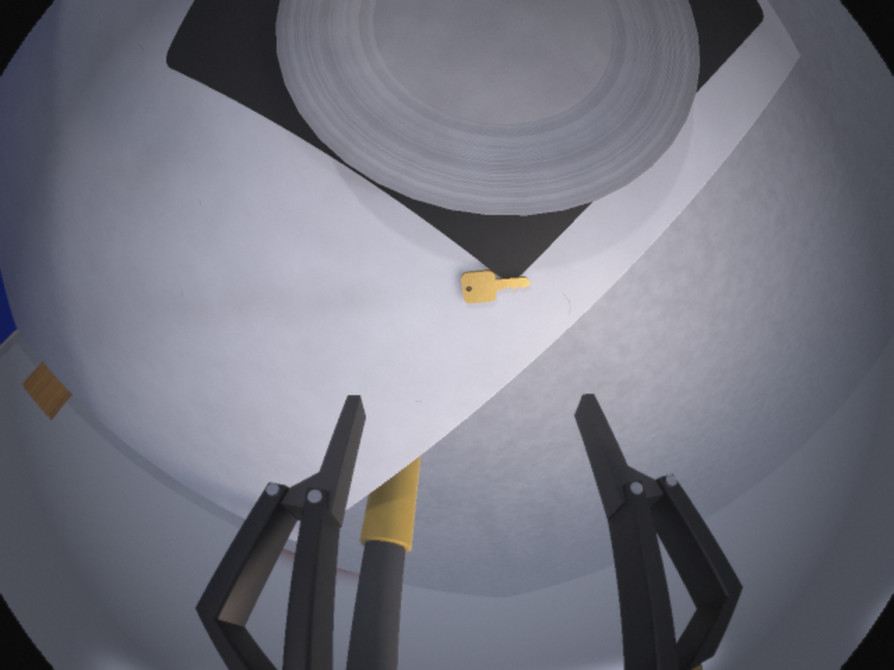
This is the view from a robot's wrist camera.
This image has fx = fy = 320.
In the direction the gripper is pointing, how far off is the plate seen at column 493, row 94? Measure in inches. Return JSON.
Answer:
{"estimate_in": 3.9}
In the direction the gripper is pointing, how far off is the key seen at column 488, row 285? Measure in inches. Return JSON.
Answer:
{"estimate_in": 3.9}
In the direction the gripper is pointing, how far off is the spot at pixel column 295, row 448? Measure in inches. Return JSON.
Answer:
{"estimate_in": 4.1}
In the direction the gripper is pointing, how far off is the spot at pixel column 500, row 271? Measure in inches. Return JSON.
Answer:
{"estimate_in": 4.0}
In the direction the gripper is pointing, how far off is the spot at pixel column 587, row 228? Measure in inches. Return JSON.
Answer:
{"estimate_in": 4.0}
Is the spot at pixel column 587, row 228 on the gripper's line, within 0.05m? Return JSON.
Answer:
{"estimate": false}
